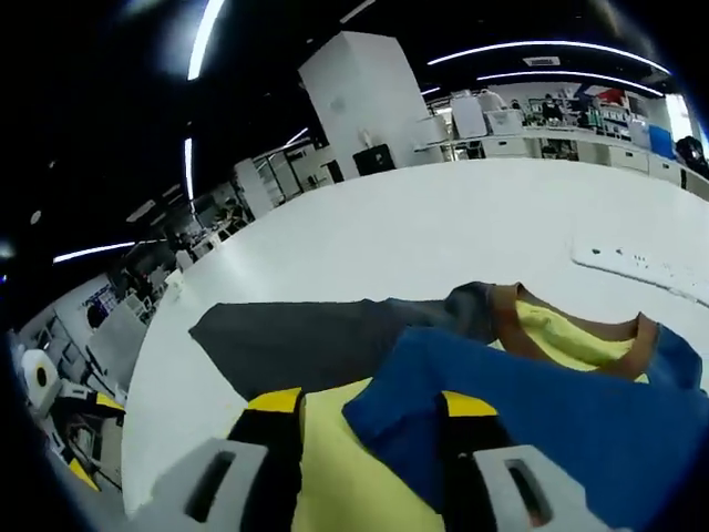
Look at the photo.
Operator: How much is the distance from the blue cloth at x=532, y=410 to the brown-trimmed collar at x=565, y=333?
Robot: 57 mm
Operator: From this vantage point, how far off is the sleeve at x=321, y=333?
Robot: 206 mm
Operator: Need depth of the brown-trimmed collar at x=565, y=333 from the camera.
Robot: 106 mm
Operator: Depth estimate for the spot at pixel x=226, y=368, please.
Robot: 209 mm
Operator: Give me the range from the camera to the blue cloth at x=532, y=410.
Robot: 85 mm
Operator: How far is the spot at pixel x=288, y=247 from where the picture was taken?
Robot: 491 mm
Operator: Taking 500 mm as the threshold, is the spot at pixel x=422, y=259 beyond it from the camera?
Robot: no
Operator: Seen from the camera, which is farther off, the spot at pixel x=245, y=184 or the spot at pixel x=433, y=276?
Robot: the spot at pixel x=245, y=184
